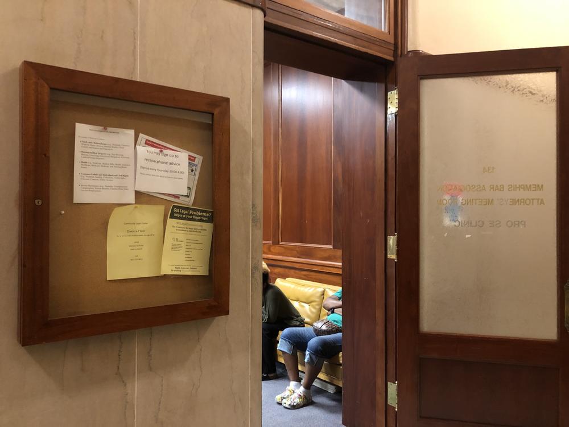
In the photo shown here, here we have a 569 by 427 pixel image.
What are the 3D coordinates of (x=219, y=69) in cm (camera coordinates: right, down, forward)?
(-19, -43, 132)

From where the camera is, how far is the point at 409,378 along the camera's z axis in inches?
77.4

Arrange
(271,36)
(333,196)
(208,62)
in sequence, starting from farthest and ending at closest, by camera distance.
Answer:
(333,196)
(271,36)
(208,62)

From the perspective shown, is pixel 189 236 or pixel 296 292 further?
pixel 296 292

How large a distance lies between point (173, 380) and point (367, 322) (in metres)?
1.34

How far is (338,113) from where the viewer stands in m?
2.65

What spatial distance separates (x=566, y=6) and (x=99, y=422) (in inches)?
113

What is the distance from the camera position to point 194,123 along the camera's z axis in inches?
48.8

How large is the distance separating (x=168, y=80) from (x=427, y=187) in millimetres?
1234

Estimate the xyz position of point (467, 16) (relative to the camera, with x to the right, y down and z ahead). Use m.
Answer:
(0.98, -1.05, 2.36)

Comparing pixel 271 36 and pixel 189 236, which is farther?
pixel 271 36

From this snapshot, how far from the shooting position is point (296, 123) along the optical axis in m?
4.76

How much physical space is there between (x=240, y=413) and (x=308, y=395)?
2.12 m

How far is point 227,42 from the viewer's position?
1328mm

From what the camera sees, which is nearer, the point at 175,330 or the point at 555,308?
the point at 175,330

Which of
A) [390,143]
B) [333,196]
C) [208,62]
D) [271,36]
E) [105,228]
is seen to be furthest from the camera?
[333,196]

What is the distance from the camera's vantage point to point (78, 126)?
3.45ft

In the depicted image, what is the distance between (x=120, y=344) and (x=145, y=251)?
0.81ft

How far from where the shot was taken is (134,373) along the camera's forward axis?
3.81ft

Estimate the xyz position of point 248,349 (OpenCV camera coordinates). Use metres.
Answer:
(-0.11, 0.42, 1.38)

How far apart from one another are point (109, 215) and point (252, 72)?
63 centimetres

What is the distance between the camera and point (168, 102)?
117cm

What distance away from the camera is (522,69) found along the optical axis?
1.88m
